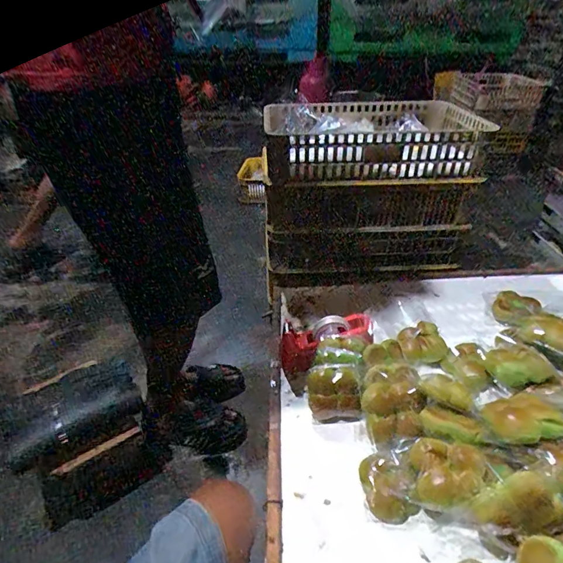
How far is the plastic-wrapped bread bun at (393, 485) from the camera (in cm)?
65.6
